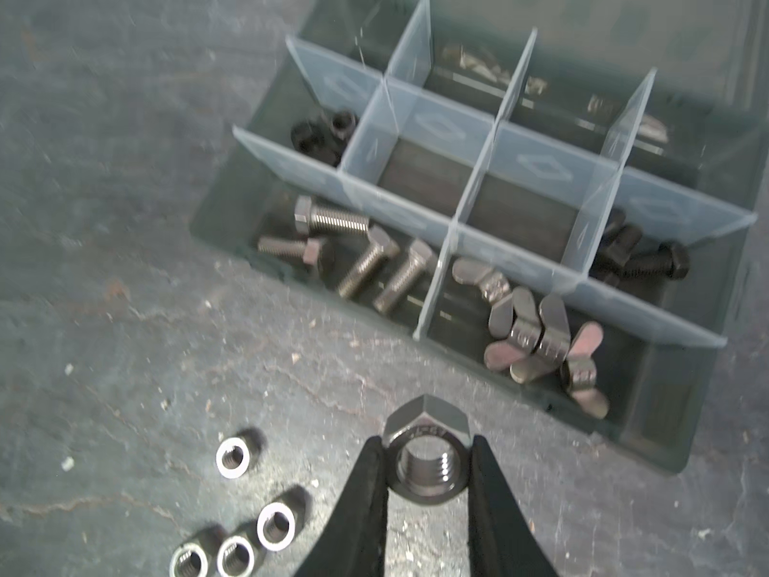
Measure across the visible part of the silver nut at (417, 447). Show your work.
True size ≈ 2.2 cm
Edge pixels: (383, 444), (469, 454)
Size in the image = sqrt((469 - 383)^2 + (454 - 444)^2) = 87 px
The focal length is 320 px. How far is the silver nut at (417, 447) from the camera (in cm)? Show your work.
Depth = focal length * true size / size in the image = 320 * 2.2 / 87 = 8.1 cm
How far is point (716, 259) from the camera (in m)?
0.184
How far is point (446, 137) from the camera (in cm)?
22.0
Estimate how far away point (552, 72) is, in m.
0.217
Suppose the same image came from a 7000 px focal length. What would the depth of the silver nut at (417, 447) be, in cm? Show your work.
Depth = focal length * true size / size in the image = 7000 * 2.2 / 87 = 177.0 cm
